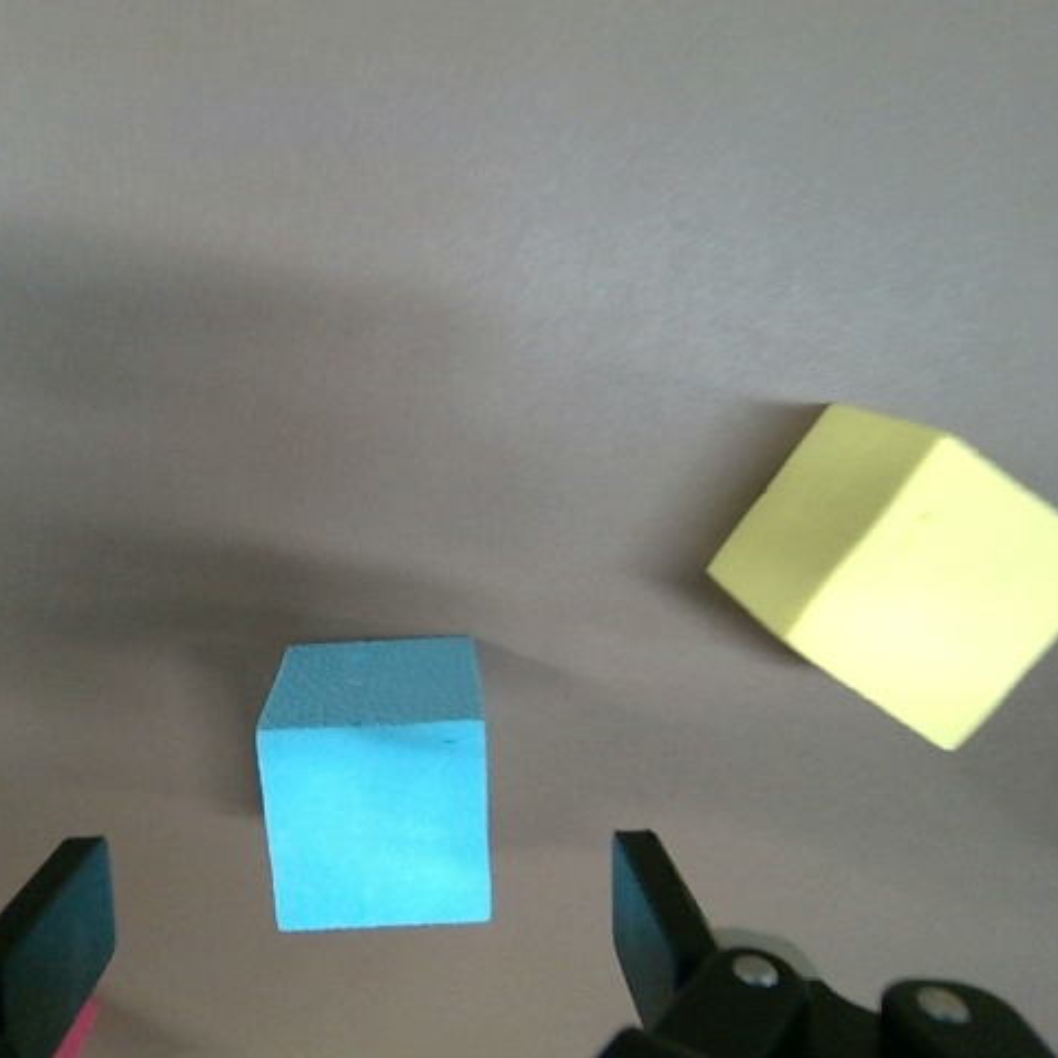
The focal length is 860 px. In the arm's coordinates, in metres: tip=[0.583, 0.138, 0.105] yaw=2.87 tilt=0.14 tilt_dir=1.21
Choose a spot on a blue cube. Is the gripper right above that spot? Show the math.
Blue cube: at (375, 785)
Spot straight below the gripper: (379, 699)
Gap right in the image ≈ -0.001 m
Gap up in the image ≈ -0.018 m
Image right, in the arm's axes = (cos(yaw), sin(yaw)) = (cos(2.87), sin(2.87)) = (-0.963, 0.268)
Image up, in the arm's axes = (-sin(yaw), cos(yaw)) = (-0.268, -0.963)
Move = gap right × image right + gap up × image up = -0.001 × (-0.963, 0.268) + (-0.018) × (-0.268, -0.963) = (0.006, 0.017) m
Goal = tip + move = (0.583, 0.138) + (0.006, 0.017) = (0.589, 0.155) m
Distance to move = √(0.006² + 0.017²) = 0.018 m
Lined up (within 0.02 m)? 0.018 < 0.02, so yes
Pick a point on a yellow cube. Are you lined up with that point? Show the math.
Yellow cube: at (909, 569)
Spot straight below the gripper: (379, 699)
Gap right in the image ≈ 0.129 m
Gap up in the image ≈ 0.038 m
Image right, in the arm's axes = (cos(yaw), sin(yaw)) = (cos(2.87), sin(2.87)) = (-0.963, 0.268)
Image up, in the arm's axes = (-sin(yaw), cos(yaw)) = (-0.268, -0.963)
Move = gap right × image right + gap up × image up = 0.129 × (-0.963, 0.268) + 0.038 × (-0.268, -0.963) = (-0.134, -0.002) m
Goal = tip + move = (0.583, 0.138) + (-0.134, -0.002) = (0.449, 0.136) m
Distance to move = √((-0.134)² + (-0.002)²) = 0.134 m
Lined up (within 0.02 m)? 0.134 ≥ 0.02, so no
